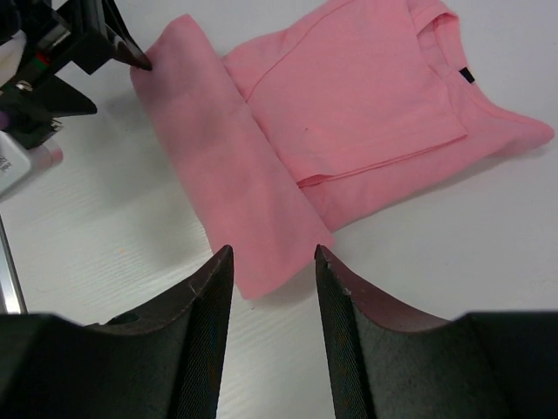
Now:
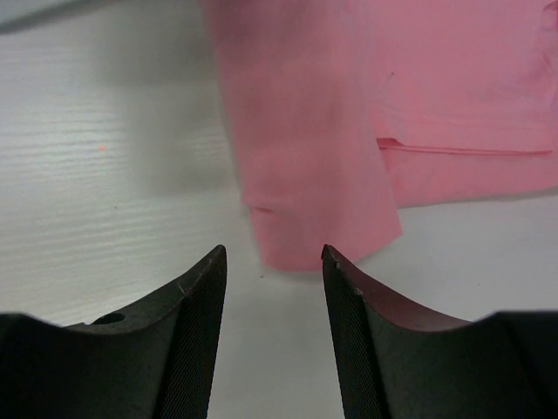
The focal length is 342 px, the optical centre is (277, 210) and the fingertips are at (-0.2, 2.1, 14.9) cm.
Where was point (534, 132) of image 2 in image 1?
[445, 125]
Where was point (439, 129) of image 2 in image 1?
[358, 153]
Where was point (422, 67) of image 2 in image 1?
[328, 115]
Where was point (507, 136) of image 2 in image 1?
[421, 137]
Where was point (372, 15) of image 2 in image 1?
[278, 96]
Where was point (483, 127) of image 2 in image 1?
[396, 138]
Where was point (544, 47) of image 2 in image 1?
[429, 62]
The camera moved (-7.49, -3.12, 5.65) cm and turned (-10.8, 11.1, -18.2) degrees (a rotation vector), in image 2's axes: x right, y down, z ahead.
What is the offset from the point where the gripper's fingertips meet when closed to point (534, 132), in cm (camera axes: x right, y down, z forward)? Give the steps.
Same point in image 1: (445, 125)
Lens distortion: small
With the camera's turn undone = (445, 125) rotated by (10.8, -11.1, 18.2) degrees = (403, 110)
Disparity in x = 403 - 534 = -131 px
Pixels from centre = 403 - 277 = 126 px
Depth = (focal length * move right - pixels from centre * move ahead) / disparity = (342 * (-7.49) - 126 * 5.65) / (-131) = (-2561.58 - 711.9) / (-131) = -3273.48 / (-131) = 25.0 cm
Right of the camera ~ 19.1 cm
Down from the camera ~ -5.8 cm
From the fingertips = (right, down, depth) - fingertips = (19.1, -5.8, 25.0) - (-0.2, 2.1, 14.9) = (19.3, -7.9, 10.1) cm
Between the fingers? no
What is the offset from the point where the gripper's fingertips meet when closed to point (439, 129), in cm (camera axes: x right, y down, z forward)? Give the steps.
Same point in image 1: (358, 153)
Lens distortion: small
With the camera's turn undone = (358, 153) rotated by (10.8, -11.1, 18.2) degrees = (317, 106)
Disparity in x = 317 - 439 = -122 px
Pixels from centre = 317 - 277 = 40 px
Depth = (focal length * move right - pixels from centre * move ahead) / disparity = (342 * (-7.49) - 40 * 5.65) / (-122) = (-2561.58 - 226) / (-122) = -2787.58 / (-122) = 22.8 cm
Right of the camera ~ 11.0 cm
Down from the camera ~ -5.5 cm
From the fingertips = (right, down, depth) - fingertips = (11.0, -5.5, 22.8) - (-0.2, 2.1, 14.9) = (11.2, -7.6, 7.9) cm
Between the fingers? no
